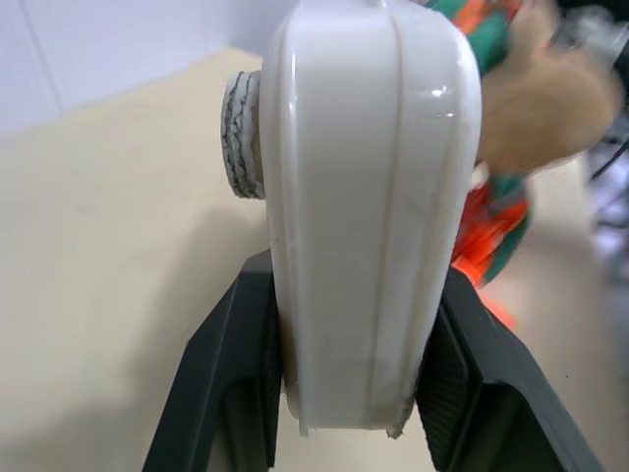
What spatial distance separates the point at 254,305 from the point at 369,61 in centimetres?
4.3

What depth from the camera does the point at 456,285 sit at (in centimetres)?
7.2

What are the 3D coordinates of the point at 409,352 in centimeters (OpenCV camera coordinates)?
(1.6, 1.9, 6.5)

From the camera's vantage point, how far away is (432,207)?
2.26 inches

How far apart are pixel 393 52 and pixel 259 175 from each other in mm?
28

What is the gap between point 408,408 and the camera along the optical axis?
74 millimetres

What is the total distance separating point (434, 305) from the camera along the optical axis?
6.1cm

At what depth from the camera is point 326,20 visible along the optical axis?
61mm

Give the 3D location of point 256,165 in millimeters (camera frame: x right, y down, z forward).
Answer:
(-10, -12, 64)

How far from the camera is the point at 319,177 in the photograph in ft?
0.189

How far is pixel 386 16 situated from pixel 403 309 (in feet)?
0.153

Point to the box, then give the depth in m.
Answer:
(373, 197), 0.058 m

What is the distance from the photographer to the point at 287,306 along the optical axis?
6.3 centimetres

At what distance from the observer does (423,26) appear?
0.060m

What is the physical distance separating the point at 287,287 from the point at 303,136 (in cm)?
2.3
